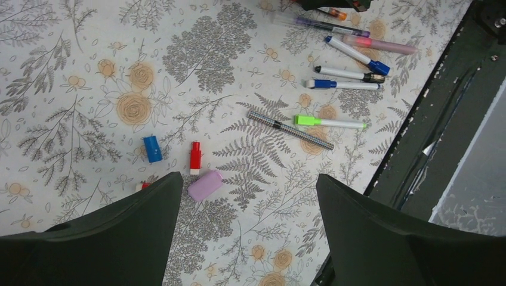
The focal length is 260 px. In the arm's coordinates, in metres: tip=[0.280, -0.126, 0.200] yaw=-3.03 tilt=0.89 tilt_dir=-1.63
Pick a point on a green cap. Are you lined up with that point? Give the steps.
Green cap: at (302, 119)
Going straight down, the gripper lands at: (221, 159)
Error right in the picture: about 0.107 m
Error up in the picture: about 0.054 m
Picture right, in the arm's axes = (cos(yaw), sin(yaw)) = (cos(-3.03), sin(-3.03)) = (-0.994, -0.111)
Picture up, in the arm's axes = (-sin(yaw), cos(yaw)) = (0.111, -0.994)
Move = error right * picture right + error up * picture up = 0.107 * (-0.994, -0.111) + 0.054 * (0.111, -0.994) = (-0.100, -0.066) m
Goal = tip + move = (0.280, -0.126) + (-0.100, -0.066) = (0.180, -0.192) m
Distance to move = sqrt((-0.100)^2 + (-0.066)^2) = 0.120 m
Lined up (within 0.02 m)? 0.120 >= 0.02, so no
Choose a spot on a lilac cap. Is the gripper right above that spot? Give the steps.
Lilac cap: at (203, 187)
Going straight down, the gripper lands at: (221, 159)
Error right in the picture: about -0.023 m
Error up in the picture: about -0.034 m
Picture right, in the arm's axes = (cos(yaw), sin(yaw)) = (cos(-3.03), sin(-3.03)) = (-0.994, -0.111)
Picture up, in the arm's axes = (-sin(yaw), cos(yaw)) = (0.111, -0.994)
Move = error right * picture right + error up * picture up = -0.023 * (-0.994, -0.111) + (-0.034) * (0.111, -0.994) = (0.019, 0.036) m
Goal = tip + move = (0.280, -0.126) + (0.019, 0.036) = (0.299, -0.090) m
Distance to move = sqrt(0.019^2 + 0.036^2) = 0.041 m
Lined up (within 0.02 m)? 0.041 >= 0.02, so no
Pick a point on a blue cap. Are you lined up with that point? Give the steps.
Blue cap: at (153, 151)
Going straight down, the gripper lands at: (221, 159)
Error right in the picture: about -0.081 m
Error up in the picture: about 0.011 m
Picture right, in the arm's axes = (cos(yaw), sin(yaw)) = (cos(-3.03), sin(-3.03)) = (-0.994, -0.111)
Picture up, in the arm's axes = (-sin(yaw), cos(yaw)) = (0.111, -0.994)
Move = error right * picture right + error up * picture up = -0.081 * (-0.994, -0.111) + 0.011 * (0.111, -0.994) = (0.082, -0.002) m
Goal = tip + move = (0.280, -0.126) + (0.082, -0.002) = (0.362, -0.128) m
Distance to move = sqrt(0.082^2 + (-0.002)^2) = 0.082 m
Lined up (within 0.02 m)? 0.082 >= 0.02, so no
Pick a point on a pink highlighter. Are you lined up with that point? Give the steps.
Pink highlighter: at (352, 40)
Going straight down, the gripper lands at: (221, 159)
Error right in the picture: about 0.180 m
Error up in the picture: about 0.167 m
Picture right, in the arm's axes = (cos(yaw), sin(yaw)) = (cos(-3.03), sin(-3.03)) = (-0.994, -0.111)
Picture up, in the arm's axes = (-sin(yaw), cos(yaw)) = (0.111, -0.994)
Move = error right * picture right + error up * picture up = 0.180 * (-0.994, -0.111) + 0.167 * (0.111, -0.994) = (-0.160, -0.186) m
Goal = tip + move = (0.280, -0.126) + (-0.160, -0.186) = (0.120, -0.312) m
Distance to move = sqrt((-0.160)^2 + (-0.186)^2) = 0.245 m
Lined up (within 0.02 m)? 0.245 >= 0.02, so no
